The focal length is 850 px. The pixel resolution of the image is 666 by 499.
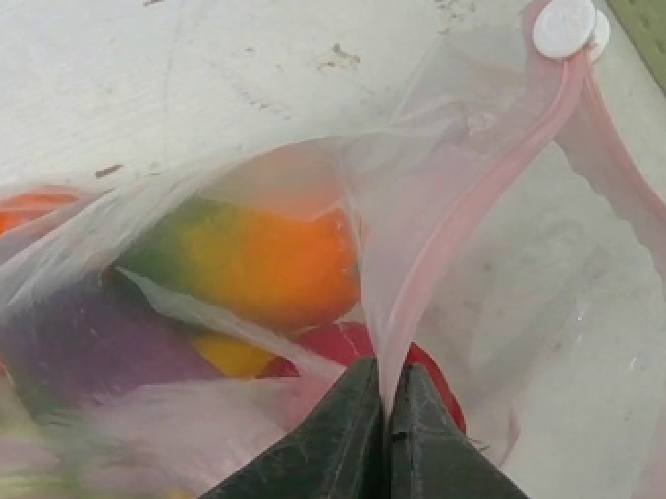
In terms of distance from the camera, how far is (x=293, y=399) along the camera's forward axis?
282 millimetres

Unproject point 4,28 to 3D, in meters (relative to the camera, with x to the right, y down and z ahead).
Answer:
(-0.157, -0.107, 0.434)

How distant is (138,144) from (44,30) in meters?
0.07

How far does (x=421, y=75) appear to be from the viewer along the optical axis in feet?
1.38

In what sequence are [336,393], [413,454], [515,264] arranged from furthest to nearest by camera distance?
[515,264]
[336,393]
[413,454]

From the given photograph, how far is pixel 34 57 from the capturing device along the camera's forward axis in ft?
1.41

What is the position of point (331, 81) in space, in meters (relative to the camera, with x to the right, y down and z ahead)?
(0.001, -0.083, 0.427)

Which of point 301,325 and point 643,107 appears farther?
point 643,107

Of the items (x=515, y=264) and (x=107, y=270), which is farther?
(x=515, y=264)

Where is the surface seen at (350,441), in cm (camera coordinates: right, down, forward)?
(0.2, 2.3, 10.3)

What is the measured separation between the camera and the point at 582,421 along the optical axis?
0.38 meters

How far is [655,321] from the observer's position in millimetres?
396

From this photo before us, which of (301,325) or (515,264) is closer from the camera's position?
(301,325)

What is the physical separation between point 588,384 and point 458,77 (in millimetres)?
161

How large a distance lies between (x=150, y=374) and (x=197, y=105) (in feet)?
0.57

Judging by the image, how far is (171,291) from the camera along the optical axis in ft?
0.96

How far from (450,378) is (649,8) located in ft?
0.66

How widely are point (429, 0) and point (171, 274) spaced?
0.22m

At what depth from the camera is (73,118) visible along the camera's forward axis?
422 mm

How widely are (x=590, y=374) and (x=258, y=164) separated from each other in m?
0.18

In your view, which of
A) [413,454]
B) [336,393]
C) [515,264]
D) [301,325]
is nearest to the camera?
[413,454]

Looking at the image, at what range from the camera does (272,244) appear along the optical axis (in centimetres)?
29.0

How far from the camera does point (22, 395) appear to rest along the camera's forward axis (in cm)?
29.2
